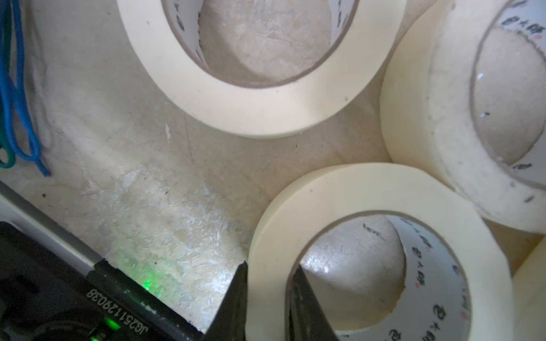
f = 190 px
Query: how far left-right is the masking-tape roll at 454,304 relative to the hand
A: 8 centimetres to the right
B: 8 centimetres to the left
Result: A: 8 centimetres to the right
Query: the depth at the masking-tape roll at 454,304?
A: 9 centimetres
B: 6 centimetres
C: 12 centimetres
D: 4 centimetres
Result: A: 9 centimetres
